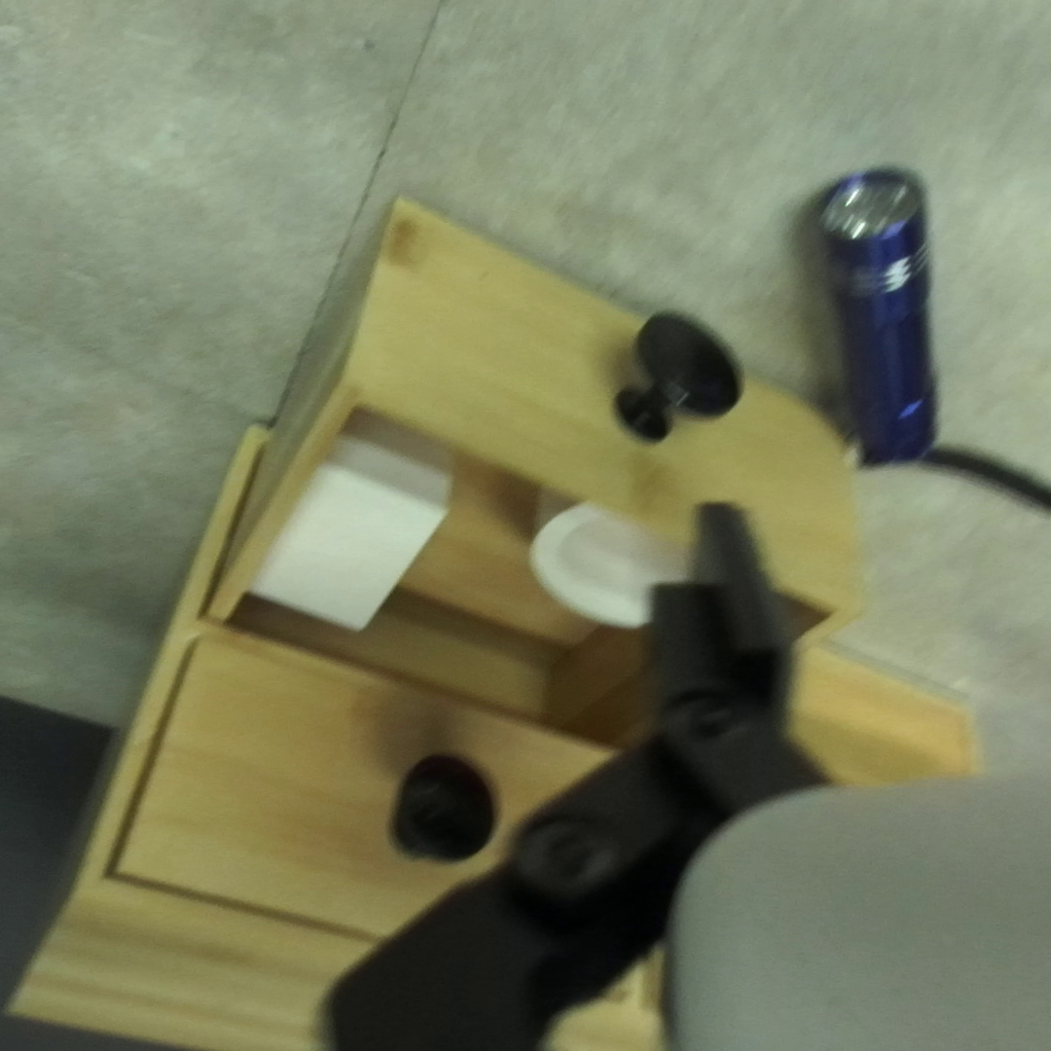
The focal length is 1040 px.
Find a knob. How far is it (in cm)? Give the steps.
Position in the image: (685, 366)
Edge pixels: (663, 438), (701, 326)
Apparent size = sqrt((701 - 663)**2 + (438 - 326)**2) = 118 px
Physical size ~ 3.1 cm
Depth = focal length * physical size / apparent size = 1040 * 3.1 / 118 = 27.3 cm
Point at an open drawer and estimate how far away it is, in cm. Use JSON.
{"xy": [499, 351], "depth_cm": 26.1}
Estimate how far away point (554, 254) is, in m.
0.291
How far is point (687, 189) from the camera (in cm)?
27.0
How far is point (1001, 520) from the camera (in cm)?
36.3
